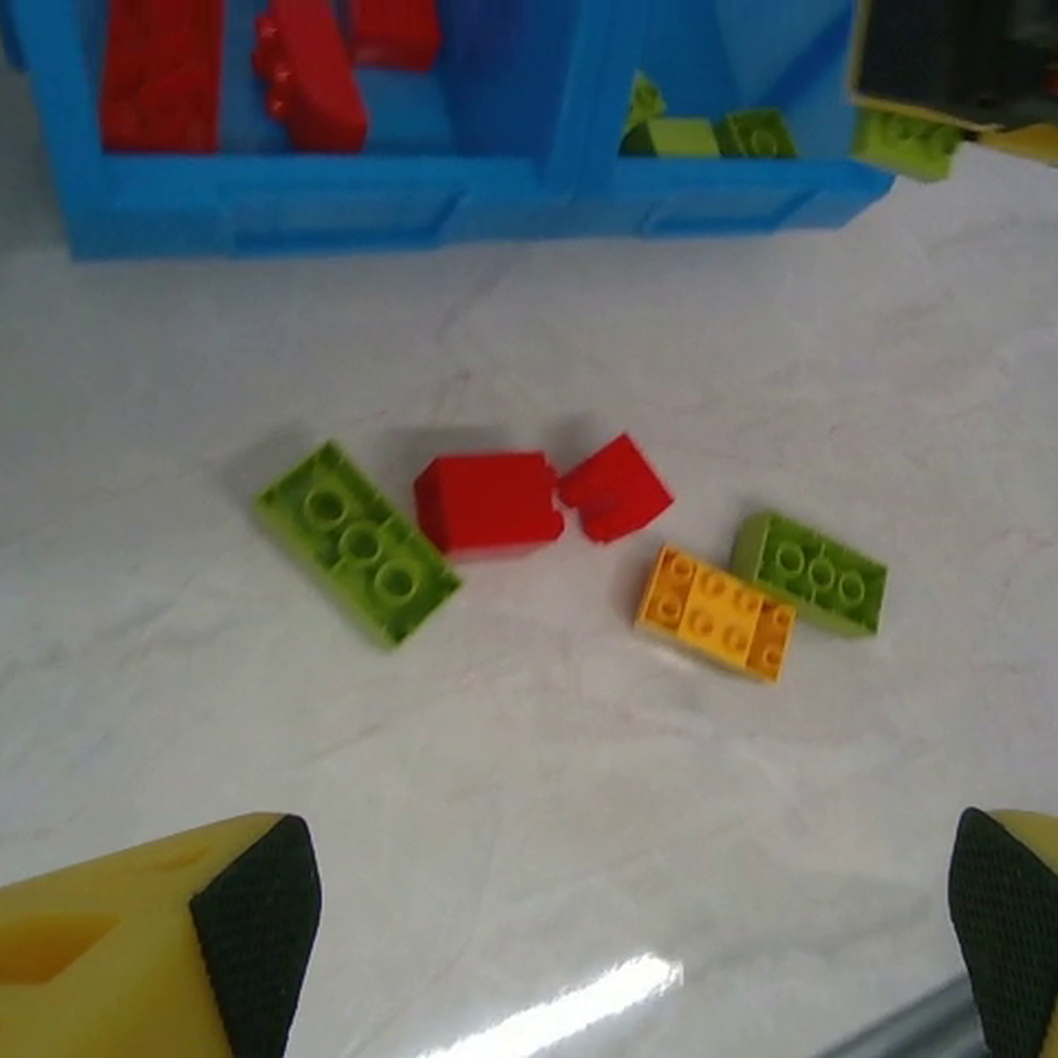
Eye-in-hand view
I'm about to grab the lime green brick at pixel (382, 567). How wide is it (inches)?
Roughly 1.2 inches.

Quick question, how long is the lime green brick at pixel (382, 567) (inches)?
close to 2.5 inches

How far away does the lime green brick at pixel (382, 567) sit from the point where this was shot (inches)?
10.8 inches, roughly.

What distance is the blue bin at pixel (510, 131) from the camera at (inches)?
About 11.8 inches from the camera.

